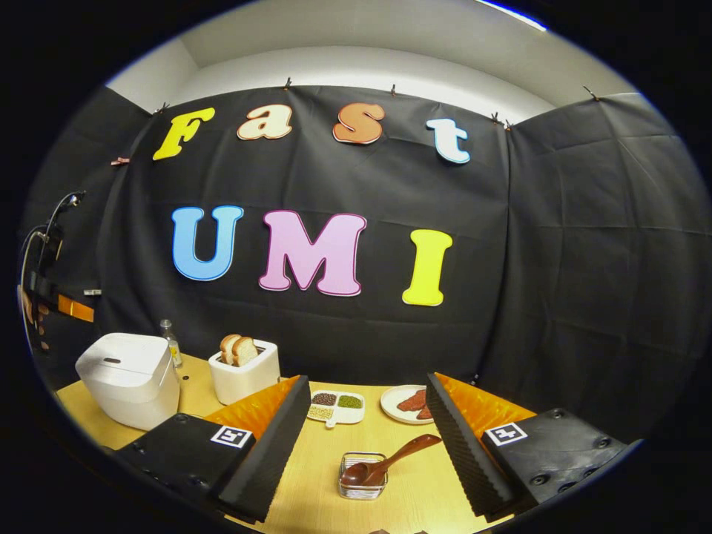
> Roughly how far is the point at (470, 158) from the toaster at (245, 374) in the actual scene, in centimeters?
distance from the point at (470, 158) to the toaster at (245, 374) is roughly 123.0 cm
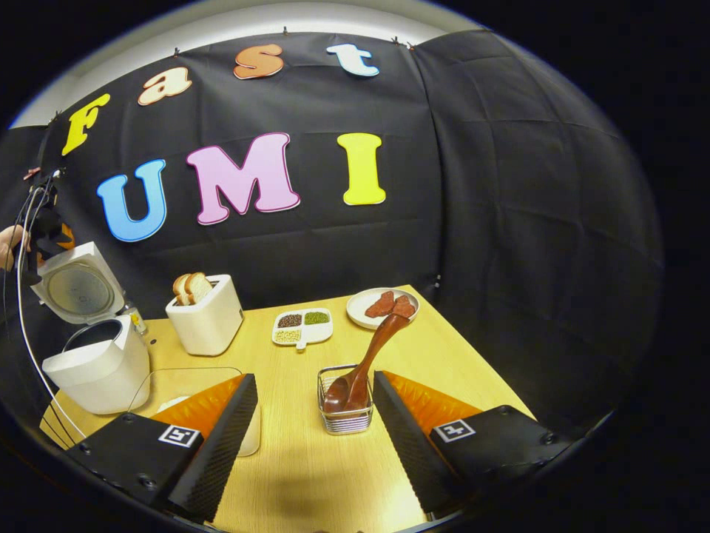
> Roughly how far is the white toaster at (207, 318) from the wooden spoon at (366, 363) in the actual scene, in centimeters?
distance from the white toaster at (207, 318) to the wooden spoon at (366, 363) is roughly 38.4 cm
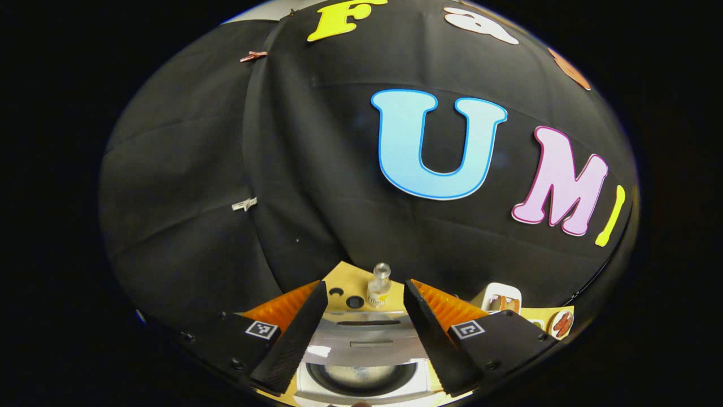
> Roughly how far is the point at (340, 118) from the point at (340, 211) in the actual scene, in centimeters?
distance from the point at (340, 118) to the point at (340, 211) is roughly 31.1 cm
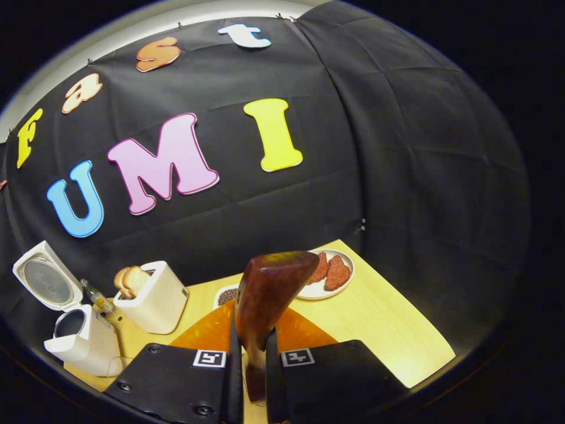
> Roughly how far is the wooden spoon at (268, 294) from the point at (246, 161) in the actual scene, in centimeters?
distance from the wooden spoon at (268, 294) to the point at (246, 161) is roughly 61.7 cm
